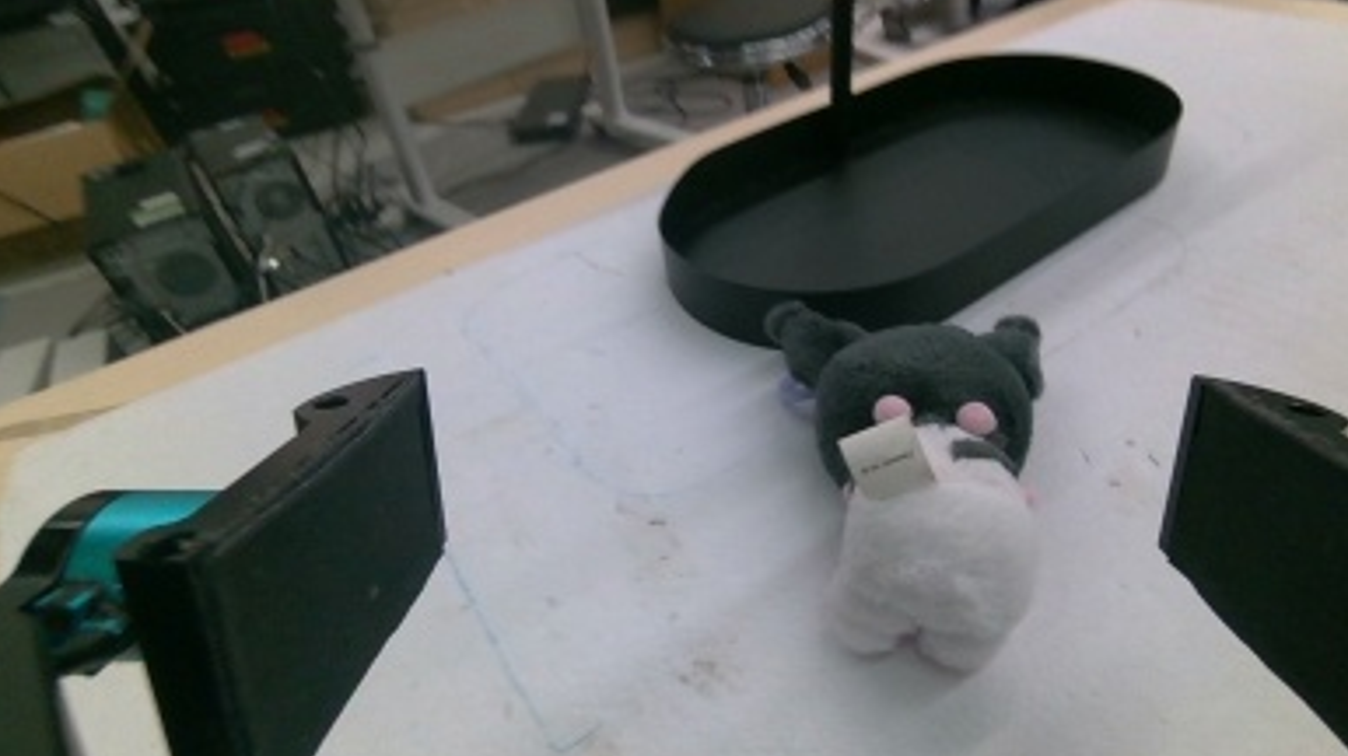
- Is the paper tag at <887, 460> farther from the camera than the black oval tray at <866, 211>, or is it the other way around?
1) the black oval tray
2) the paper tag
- 1
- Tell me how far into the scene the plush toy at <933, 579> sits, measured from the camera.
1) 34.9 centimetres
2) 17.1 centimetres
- 2
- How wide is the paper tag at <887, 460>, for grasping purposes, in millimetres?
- 17 millimetres
